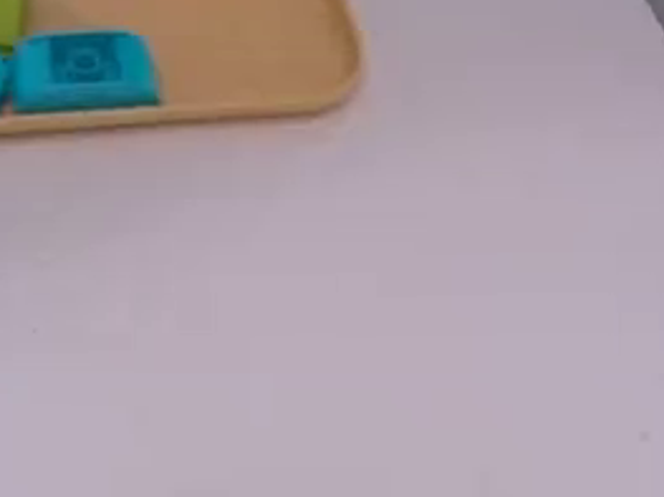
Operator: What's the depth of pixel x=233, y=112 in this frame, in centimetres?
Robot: About 44.9 centimetres.
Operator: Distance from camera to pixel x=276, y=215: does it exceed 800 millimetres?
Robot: Nope.
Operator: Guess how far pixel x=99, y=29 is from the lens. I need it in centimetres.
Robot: About 46.9 centimetres.
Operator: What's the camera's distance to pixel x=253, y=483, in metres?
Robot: About 0.356 metres.
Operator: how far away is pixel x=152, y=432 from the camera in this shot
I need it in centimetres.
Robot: About 36.1 centimetres.
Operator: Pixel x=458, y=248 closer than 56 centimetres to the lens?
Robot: Yep.
